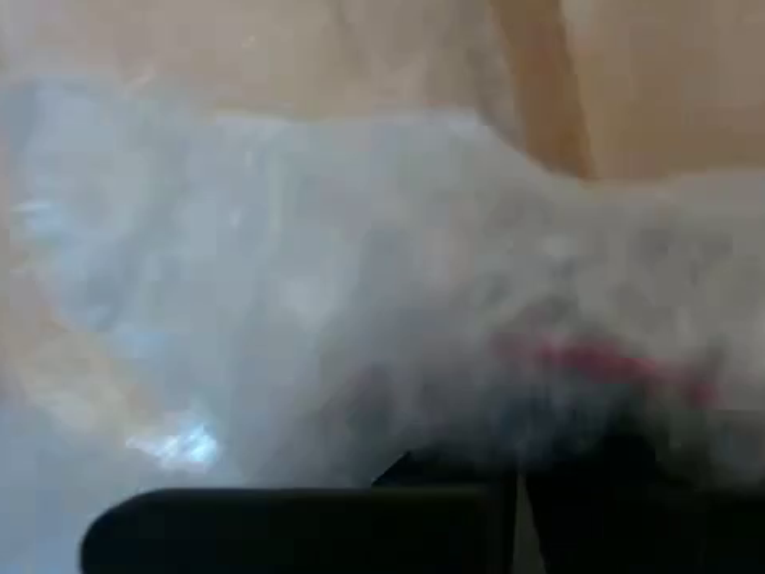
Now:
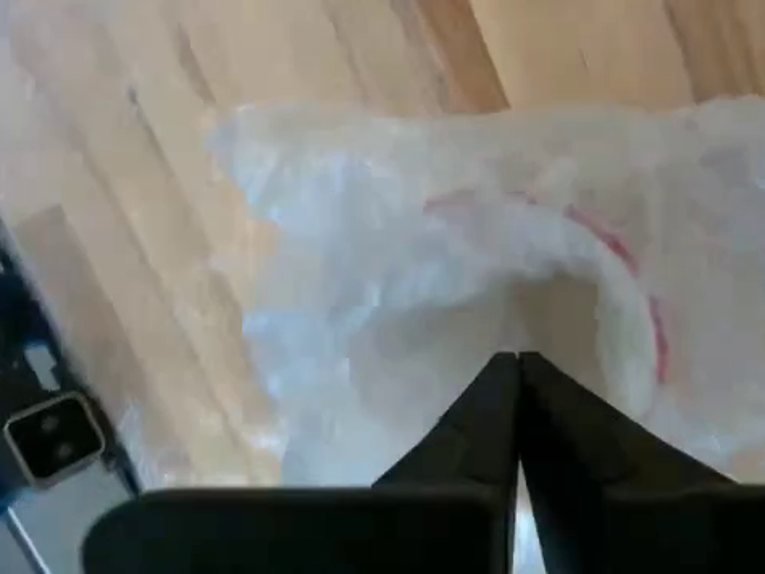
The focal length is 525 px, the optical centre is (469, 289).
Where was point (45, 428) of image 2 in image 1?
out of view
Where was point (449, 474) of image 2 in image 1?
on the gripper
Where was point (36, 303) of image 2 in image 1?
out of view
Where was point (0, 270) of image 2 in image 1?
out of view
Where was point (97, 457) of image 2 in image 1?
out of view
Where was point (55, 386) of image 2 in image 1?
out of view
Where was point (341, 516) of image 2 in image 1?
on the gripper
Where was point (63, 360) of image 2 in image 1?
out of view
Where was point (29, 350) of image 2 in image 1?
out of view
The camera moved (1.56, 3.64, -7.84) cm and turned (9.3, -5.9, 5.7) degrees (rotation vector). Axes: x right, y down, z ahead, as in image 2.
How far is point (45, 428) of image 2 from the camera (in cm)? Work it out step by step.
In image 1: out of view, so can't triangulate
Depth by eye ≈ 30.6 cm
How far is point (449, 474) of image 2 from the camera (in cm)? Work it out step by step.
In image 1: it moves with the camera, so can't triangulate
Depth by eye ≈ 5.9 cm
